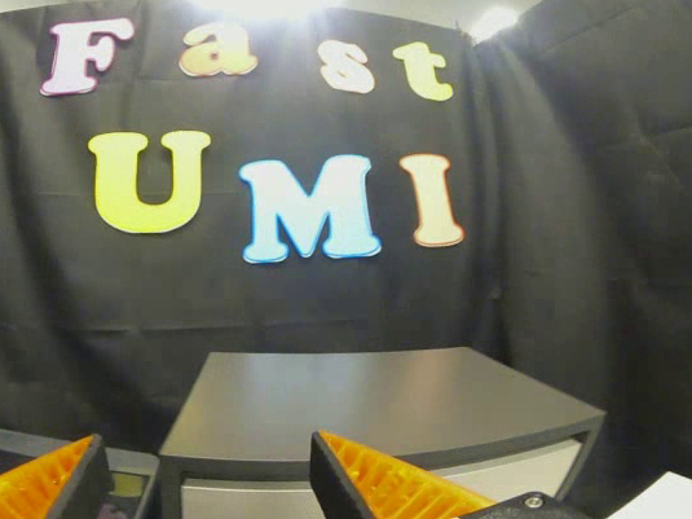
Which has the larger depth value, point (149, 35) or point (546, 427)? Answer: point (149, 35)
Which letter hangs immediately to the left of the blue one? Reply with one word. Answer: U
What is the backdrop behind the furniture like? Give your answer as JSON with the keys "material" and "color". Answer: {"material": "fabric", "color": "black"}
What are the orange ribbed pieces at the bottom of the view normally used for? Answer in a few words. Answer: Gripping and picking up objects
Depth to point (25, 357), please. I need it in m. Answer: 0.779m
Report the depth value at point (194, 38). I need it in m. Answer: 1.075m
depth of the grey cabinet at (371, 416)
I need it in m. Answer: 0.338m
